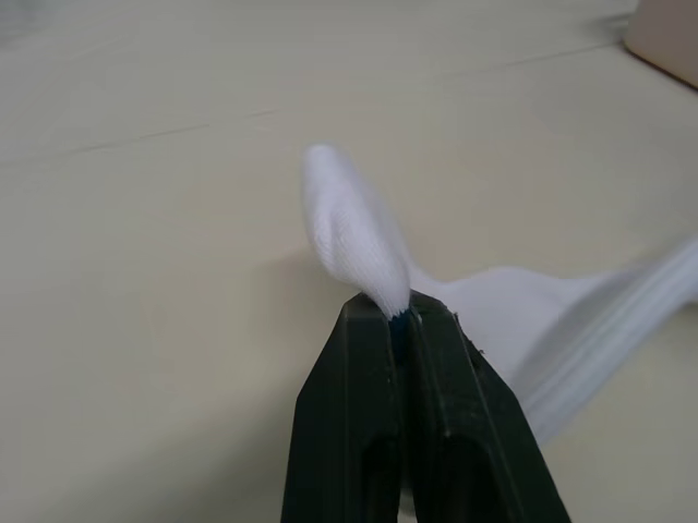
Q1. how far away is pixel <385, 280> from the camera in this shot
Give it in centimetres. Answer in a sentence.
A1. That's 8.1 centimeters.

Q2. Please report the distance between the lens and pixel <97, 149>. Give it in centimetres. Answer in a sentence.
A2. I'd estimate 20.6 centimeters.

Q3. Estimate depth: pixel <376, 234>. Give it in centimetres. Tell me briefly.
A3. Roughly 8.9 centimeters from the viewpoint.

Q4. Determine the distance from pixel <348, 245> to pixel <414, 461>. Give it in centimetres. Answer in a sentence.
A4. The distance is about 4.0 centimeters.

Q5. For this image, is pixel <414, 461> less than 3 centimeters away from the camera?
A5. no

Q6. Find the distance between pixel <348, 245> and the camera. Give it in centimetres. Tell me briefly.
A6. Close to 8.4 centimeters.

